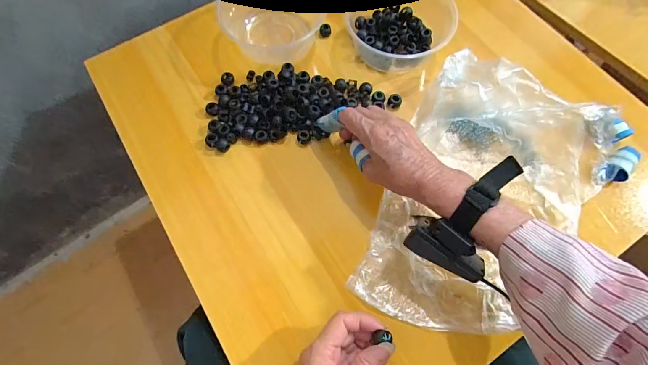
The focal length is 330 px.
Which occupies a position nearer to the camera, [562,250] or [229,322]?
[562,250]

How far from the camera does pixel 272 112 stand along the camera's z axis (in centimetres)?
41.8

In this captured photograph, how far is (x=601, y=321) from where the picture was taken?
0.701 ft

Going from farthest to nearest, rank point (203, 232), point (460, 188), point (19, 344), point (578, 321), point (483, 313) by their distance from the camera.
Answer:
point (19, 344) > point (203, 232) > point (483, 313) > point (460, 188) > point (578, 321)

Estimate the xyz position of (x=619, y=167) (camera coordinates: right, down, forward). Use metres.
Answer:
(0.337, -0.017, 0.374)

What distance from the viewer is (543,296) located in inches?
9.50

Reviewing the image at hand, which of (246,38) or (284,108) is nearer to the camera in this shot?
(284,108)

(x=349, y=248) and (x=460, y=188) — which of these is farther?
(x=349, y=248)

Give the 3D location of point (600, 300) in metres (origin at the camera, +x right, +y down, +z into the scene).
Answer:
(0.184, 0.078, 0.218)

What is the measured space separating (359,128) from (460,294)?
20.4 centimetres

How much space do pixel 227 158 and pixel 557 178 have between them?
39.4 cm

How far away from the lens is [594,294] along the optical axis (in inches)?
8.71

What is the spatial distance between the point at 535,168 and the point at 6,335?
1185 millimetres

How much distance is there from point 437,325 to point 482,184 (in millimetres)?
150

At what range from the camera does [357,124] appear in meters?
0.337

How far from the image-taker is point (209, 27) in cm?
48.2

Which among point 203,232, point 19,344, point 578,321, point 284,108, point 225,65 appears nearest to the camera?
point 578,321

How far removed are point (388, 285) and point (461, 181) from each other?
0.134 metres

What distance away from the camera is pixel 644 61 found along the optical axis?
0.454m

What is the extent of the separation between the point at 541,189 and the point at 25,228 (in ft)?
3.409

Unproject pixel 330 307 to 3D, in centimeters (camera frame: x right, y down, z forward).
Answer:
(0.7, 13.3, 35.0)

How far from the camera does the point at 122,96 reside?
44.1cm

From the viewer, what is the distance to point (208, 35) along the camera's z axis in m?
0.478
